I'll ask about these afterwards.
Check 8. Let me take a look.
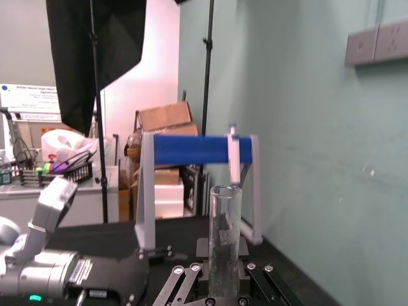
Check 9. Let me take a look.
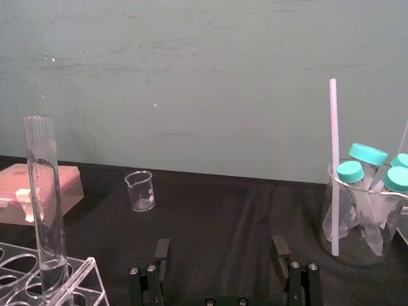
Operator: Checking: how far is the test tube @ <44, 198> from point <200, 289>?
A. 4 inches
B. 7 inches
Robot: B
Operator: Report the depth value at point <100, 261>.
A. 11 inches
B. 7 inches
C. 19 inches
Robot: A
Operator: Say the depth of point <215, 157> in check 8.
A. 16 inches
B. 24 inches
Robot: B
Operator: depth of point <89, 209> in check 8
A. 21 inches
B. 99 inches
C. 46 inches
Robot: C
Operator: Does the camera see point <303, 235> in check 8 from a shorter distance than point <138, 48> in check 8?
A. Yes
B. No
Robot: A
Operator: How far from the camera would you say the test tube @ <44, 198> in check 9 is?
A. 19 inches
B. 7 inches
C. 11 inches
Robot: B
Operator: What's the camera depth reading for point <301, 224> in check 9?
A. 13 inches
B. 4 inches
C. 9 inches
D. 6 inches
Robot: A
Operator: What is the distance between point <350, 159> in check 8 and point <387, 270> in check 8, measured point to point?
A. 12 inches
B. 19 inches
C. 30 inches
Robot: A
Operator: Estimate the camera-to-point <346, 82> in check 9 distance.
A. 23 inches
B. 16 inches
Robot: A
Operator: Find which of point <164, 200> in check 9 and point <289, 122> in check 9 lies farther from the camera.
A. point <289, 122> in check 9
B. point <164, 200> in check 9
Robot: A
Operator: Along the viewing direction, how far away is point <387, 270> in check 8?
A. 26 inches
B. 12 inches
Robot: A
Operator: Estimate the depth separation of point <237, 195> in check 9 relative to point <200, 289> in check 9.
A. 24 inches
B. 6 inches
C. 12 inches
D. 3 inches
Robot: B
